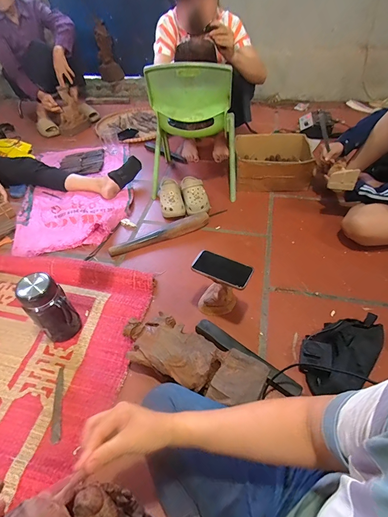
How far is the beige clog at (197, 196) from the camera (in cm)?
113.5
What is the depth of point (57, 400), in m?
0.674
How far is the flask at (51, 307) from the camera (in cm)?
72.7
